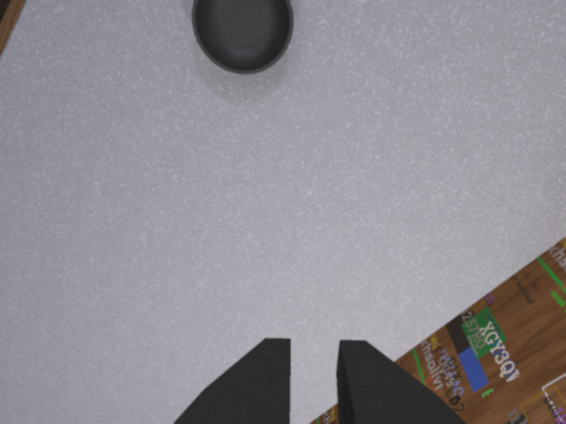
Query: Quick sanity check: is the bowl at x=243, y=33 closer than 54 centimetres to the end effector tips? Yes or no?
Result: Yes
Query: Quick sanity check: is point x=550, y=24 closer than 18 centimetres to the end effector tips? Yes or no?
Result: No
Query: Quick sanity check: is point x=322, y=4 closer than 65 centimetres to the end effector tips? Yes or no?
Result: Yes
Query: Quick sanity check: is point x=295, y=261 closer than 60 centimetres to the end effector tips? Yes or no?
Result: Yes
